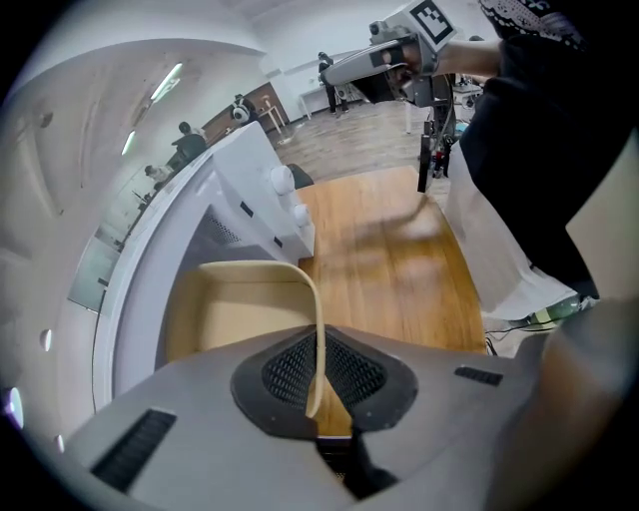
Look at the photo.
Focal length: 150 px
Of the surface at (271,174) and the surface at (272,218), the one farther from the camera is the surface at (272,218).
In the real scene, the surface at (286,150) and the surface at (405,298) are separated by 129.2 in, point to point.
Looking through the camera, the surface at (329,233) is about 13.8 in away.
